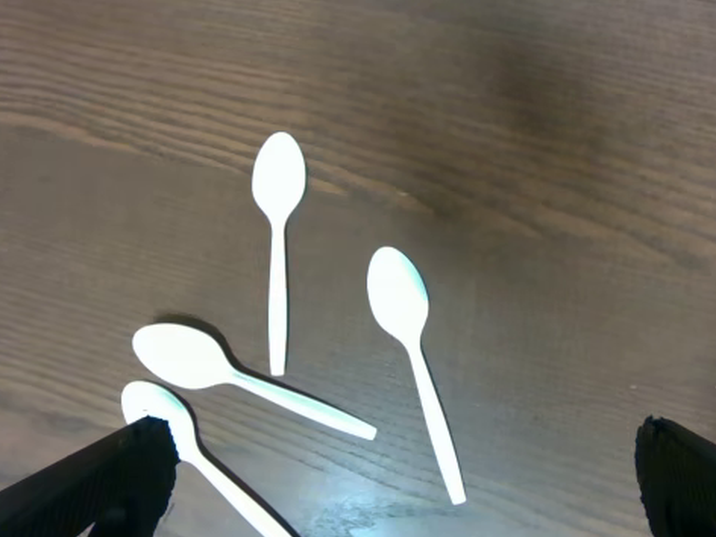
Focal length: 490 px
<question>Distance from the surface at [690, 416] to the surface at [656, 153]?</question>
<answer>Straight line: 6.8 in.</answer>
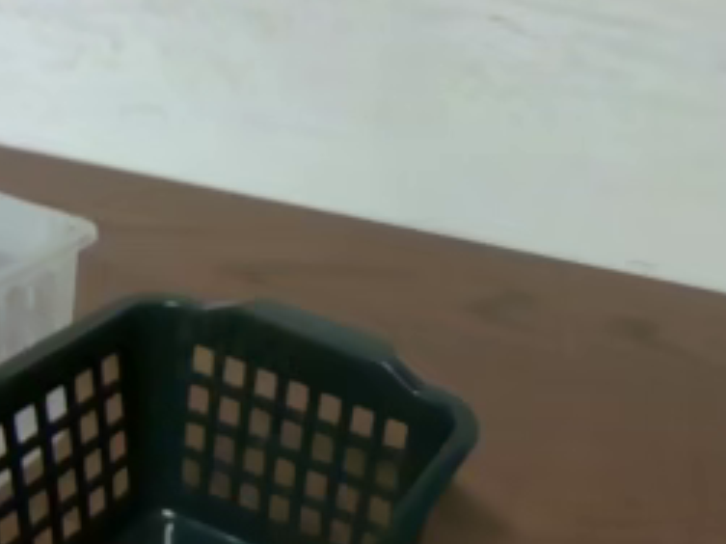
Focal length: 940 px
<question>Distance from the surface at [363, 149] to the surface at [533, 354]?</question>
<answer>Straight line: 7.4 in.</answer>
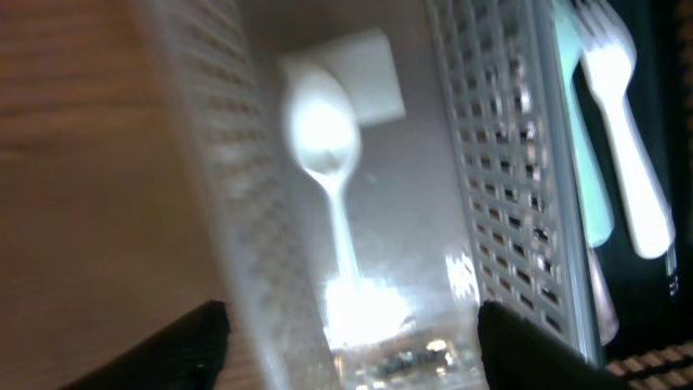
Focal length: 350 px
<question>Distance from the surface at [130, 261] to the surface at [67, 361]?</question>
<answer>Straight line: 3.2 in.</answer>
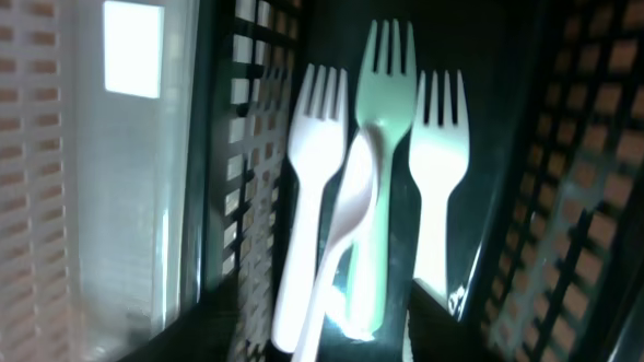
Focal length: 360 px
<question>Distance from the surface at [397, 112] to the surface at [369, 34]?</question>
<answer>Straight line: 1.5 in.</answer>
